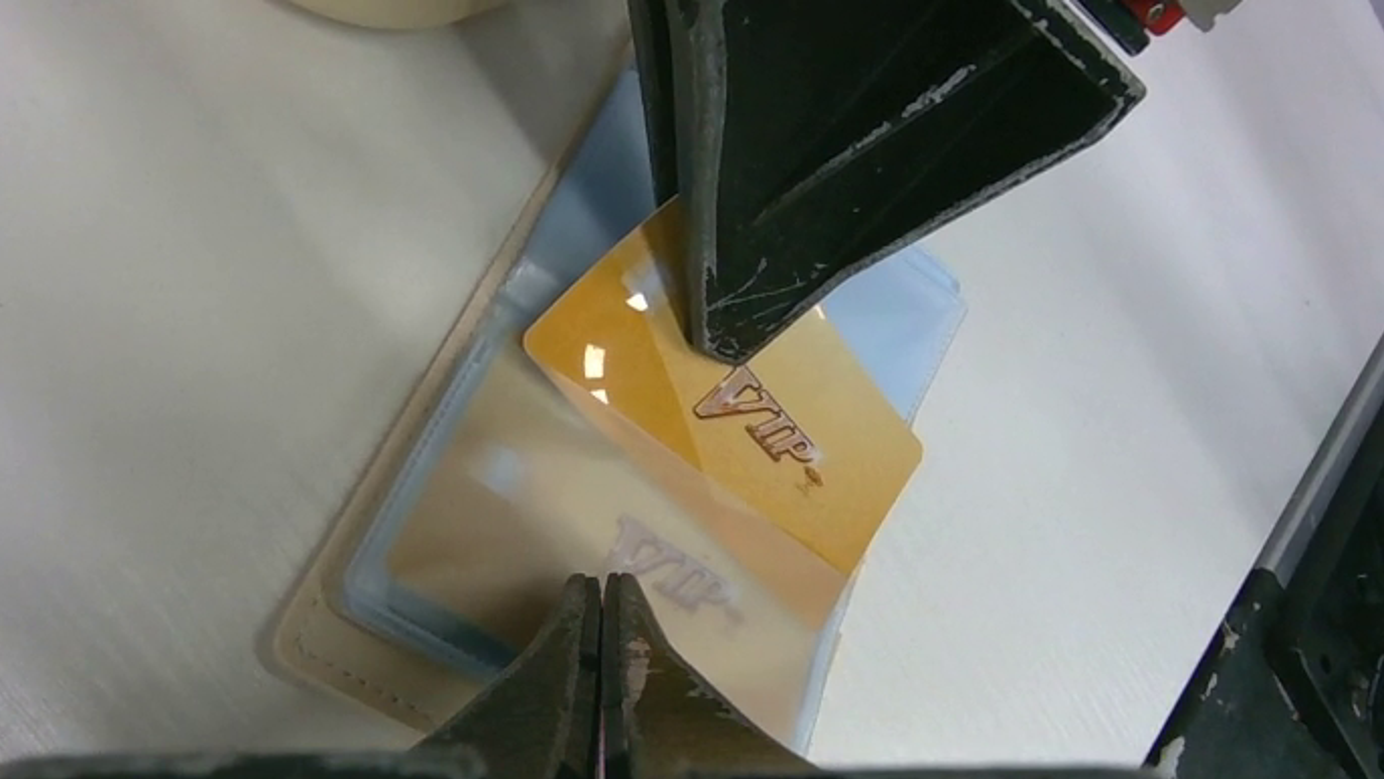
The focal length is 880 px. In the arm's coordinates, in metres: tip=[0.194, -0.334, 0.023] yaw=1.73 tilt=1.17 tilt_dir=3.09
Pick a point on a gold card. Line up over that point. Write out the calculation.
Gold card: pixel (781, 424)
Spot straight below the gripper: (564, 606)
Gap right in the image ≈ 0.042 m
Gap up in the image ≈ 0.037 m
Image right, in the arm's axes = (cos(yaw), sin(yaw)) = (cos(1.73), sin(1.73)) = (-0.159, 0.987)
Image up, in the arm's axes = (-sin(yaw), cos(yaw)) = (-0.987, -0.159)
Move = gap right · image right + gap up · image up = 0.042 · (-0.159, 0.987) + 0.037 · (-0.987, -0.159) = (-0.043, 0.036) m
Goal = tip + move = (0.194, -0.334) + (-0.043, 0.036) = (0.151, -0.298) m
Distance to move = √((-0.043)² + 0.036²) = 0.056 m
Lined up already (within 0.02 m)? 0.056 ≥ 0.02, so no
